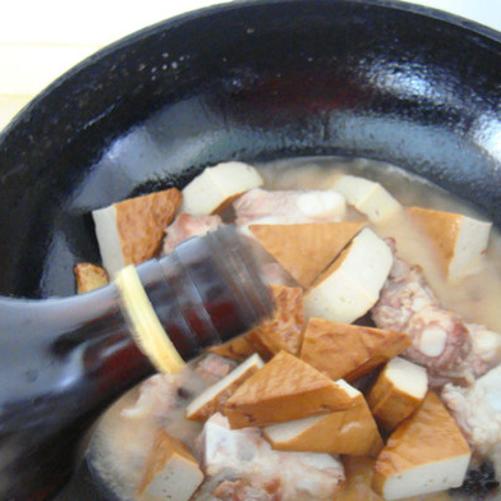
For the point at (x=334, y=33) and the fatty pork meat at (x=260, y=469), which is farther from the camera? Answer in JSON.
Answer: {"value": "point at (x=334, y=33)"}
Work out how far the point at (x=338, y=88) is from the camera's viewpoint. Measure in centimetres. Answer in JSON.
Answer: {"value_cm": 47.9}
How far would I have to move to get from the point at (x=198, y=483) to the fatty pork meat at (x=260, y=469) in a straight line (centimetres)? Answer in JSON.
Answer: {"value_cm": 2.6}
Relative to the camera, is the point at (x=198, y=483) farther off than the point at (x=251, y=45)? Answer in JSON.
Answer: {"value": false}
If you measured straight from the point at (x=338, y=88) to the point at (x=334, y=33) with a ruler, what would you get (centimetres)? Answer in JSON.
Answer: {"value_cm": 3.1}
